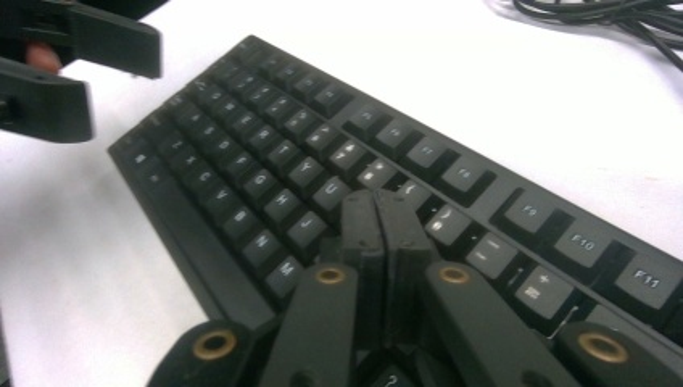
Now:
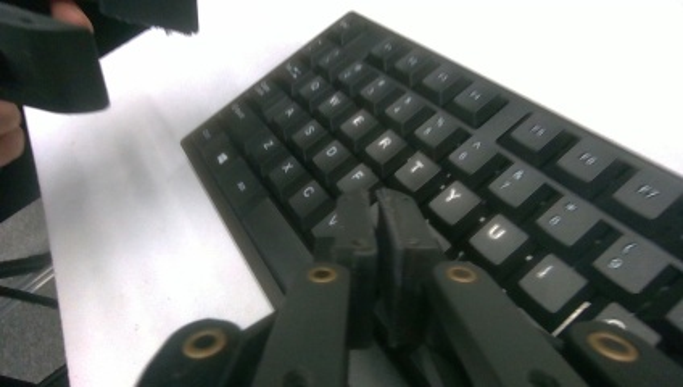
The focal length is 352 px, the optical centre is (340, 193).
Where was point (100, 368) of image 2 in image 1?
[36, 340]
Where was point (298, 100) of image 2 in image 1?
[203, 107]
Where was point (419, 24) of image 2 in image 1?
[309, 43]
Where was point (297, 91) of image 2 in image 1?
[203, 100]
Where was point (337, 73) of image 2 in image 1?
[235, 84]
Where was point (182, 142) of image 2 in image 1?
[109, 150]
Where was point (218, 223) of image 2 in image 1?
[140, 213]
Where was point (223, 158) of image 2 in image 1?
[140, 158]
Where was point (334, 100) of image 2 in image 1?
[230, 106]
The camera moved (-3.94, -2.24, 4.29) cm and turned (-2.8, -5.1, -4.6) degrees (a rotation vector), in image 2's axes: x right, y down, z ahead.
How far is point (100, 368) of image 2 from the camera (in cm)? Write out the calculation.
In image 1: (36, 340)
Lens distortion: small
Without the rotation = (36, 340) rotated by (2.8, 5.1, 4.6) degrees = (82, 290)
Parallax in y = 290 - 368 = -78 px
Pixels from centre = 290 - 193 = 97 px
Depth = (focal length · move down - pixels from centre · move ahead) / parallax = (352 · (-2.24) - 97 · 4.29) / (-78) = (-788.48 - 416.13) / (-78) = -1204.61 / (-78) = 15.4 cm
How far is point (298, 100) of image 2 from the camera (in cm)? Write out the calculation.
In image 1: (203, 107)
Lens distortion: small
Without the rotation = (203, 107) rotated by (2.8, 5.1, 4.6) degrees = (244, 82)
Parallax in x = 244 - 298 = -54 px
Pixels from centre = 244 - 340 = -96 px
Depth = (focal length · move right - pixels from centre · move ahead) / parallax = (352 · (-3.94) - (-96) · 4.29) / (-54) = (-1386.88 - (-411.84)) / (-54) = -975.04 / (-54) = 18.1 cm
